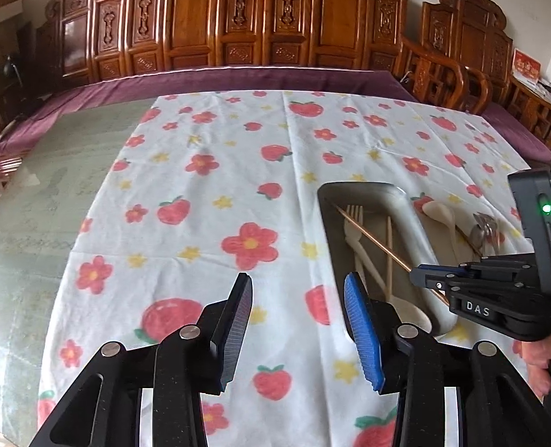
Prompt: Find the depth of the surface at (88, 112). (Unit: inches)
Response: Looks like 23.6 in.

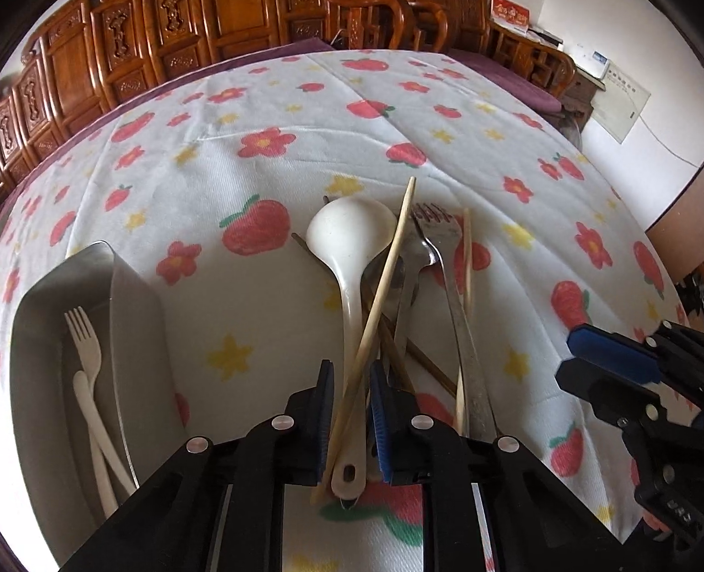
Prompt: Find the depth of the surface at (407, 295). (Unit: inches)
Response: Looks like 6.1 in.

